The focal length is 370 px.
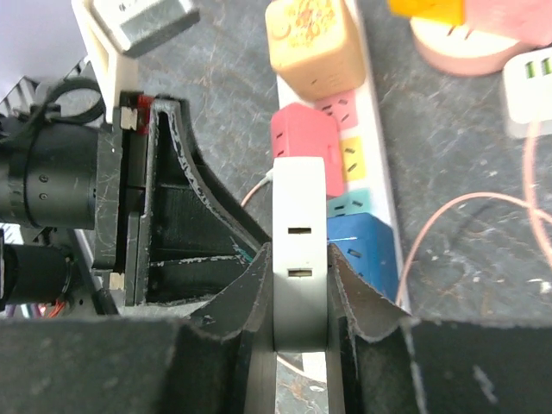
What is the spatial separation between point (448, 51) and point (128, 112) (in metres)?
0.223

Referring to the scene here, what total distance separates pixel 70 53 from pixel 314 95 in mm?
454

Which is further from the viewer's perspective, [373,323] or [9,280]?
[9,280]

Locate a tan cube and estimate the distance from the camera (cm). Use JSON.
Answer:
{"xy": [315, 39], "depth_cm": 24.8}

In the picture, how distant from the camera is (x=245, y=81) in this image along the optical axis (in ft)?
1.252

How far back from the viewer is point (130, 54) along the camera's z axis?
18.3cm

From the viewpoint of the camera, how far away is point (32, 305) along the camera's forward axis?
449 mm

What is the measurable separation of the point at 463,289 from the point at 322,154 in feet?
0.457

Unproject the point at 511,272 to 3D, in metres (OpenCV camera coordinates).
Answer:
(0.163, 0.045, 0.243)

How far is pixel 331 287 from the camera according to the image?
3.87 inches

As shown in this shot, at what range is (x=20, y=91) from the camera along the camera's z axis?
0.568 metres

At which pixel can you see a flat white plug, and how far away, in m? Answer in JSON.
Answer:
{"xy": [297, 216], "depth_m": 0.114}

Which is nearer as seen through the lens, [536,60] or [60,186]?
[60,186]

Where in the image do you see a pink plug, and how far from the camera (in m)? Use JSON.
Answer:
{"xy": [304, 139], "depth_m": 0.255}

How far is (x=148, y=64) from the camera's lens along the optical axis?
0.453 metres

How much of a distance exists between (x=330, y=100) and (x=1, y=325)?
0.941 feet

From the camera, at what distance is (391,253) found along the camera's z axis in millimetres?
222

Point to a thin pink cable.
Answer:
(538, 224)

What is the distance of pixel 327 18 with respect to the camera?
0.799 ft

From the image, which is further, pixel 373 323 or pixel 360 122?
pixel 360 122

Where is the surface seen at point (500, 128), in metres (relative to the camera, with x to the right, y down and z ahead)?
(0.166, -0.058, 0.262)
